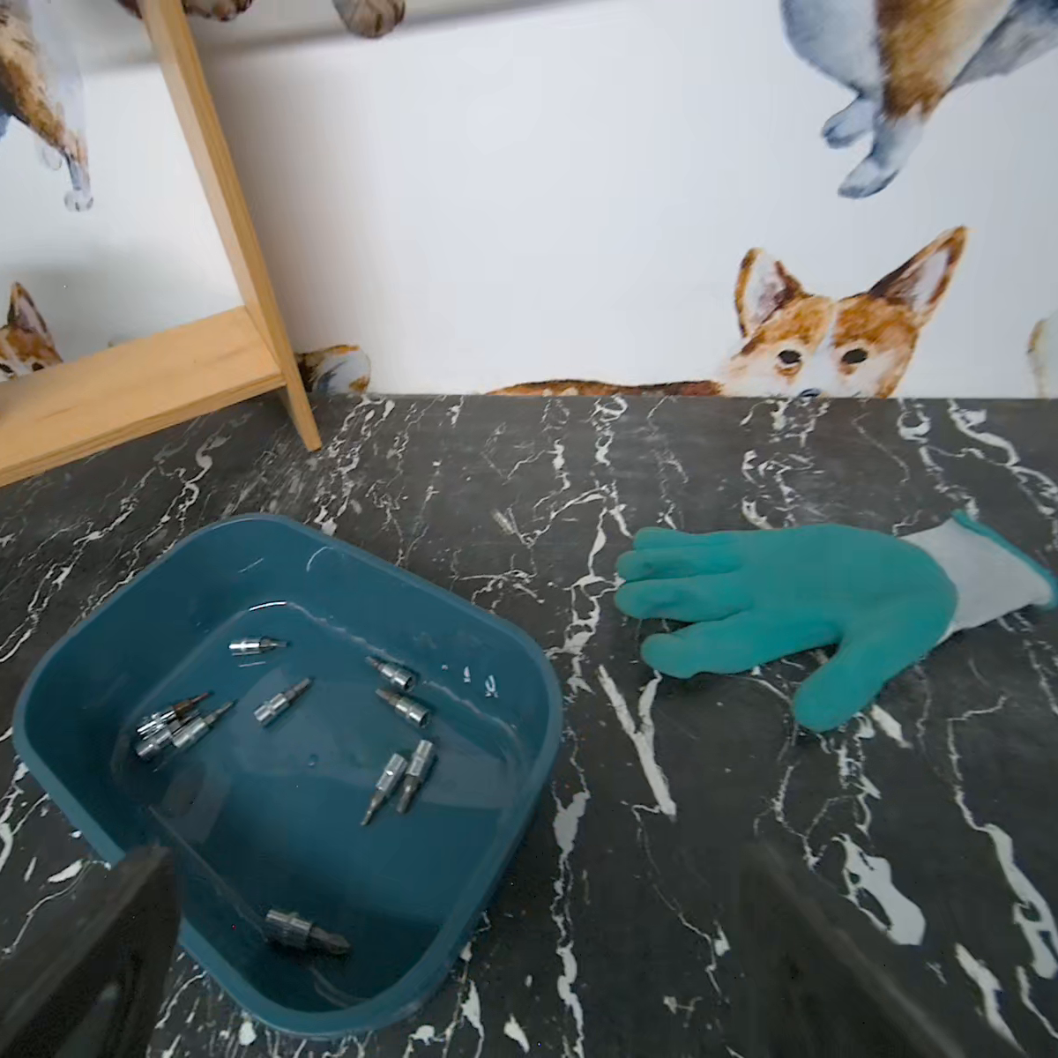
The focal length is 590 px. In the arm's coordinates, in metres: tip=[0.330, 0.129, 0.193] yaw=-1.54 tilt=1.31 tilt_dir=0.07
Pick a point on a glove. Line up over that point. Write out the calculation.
Glove: at (776, 592)
Where the gripper would land: below the image
Offset right in the image ≈ 0.153 m
Offset up in the image ≈ 0.190 m
Image right, in the arm's axes = (cos(yaw), sin(yaw)) = (cos(-1.54), sin(-1.54)) = (0.031, -1.000)
Image up, in the arm's axes = (-sin(yaw), cos(yaw)) = (1.000, 0.031)
Move = offset right · image right + offset up · image up = 0.153 · (0.031, -1.000) + 0.190 · (1.000, 0.031) = (0.195, -0.147) m
New position = tip + move = (0.330, 0.129) + (0.195, -0.147) = (0.525, -0.018) m
Distance to move = √(0.195² + (-0.147)²) = 0.244 m
Lined up to begin with (within 0.02 m)? 0.244 ≥ 0.02, so no
